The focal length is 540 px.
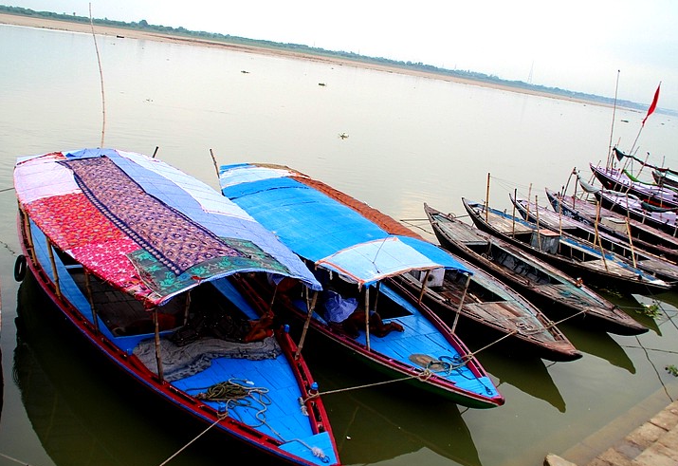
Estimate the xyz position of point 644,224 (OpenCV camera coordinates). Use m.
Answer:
(9.94, -0.28, 17.82)

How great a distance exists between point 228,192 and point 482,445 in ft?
22.1

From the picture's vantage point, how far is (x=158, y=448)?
642cm

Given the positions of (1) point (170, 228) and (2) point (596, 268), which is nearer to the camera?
(1) point (170, 228)

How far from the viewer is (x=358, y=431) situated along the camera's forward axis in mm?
7419

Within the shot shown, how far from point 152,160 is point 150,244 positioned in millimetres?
4633

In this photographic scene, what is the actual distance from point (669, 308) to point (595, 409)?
615 centimetres

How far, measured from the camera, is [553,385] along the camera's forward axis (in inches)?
361

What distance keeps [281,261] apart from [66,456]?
3.45 meters

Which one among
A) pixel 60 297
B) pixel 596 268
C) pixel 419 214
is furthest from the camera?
pixel 419 214

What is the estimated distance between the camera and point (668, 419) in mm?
7661

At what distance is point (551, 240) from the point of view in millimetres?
14435

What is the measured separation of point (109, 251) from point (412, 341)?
15.2ft

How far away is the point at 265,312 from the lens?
8.20m

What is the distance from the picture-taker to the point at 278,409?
636 centimetres

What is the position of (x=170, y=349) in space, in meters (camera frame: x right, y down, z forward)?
(-2.20, 1.52, 6.98)

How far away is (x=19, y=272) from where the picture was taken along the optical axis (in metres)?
9.59

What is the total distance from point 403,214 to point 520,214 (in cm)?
410

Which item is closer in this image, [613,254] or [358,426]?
[358,426]

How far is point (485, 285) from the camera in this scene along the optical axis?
10777mm

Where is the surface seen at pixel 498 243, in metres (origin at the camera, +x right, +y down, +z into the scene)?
(3.93, 0.26, 13.42)

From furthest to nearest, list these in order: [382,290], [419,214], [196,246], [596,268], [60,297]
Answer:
1. [419,214]
2. [596,268]
3. [382,290]
4. [60,297]
5. [196,246]

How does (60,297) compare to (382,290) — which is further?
(382,290)
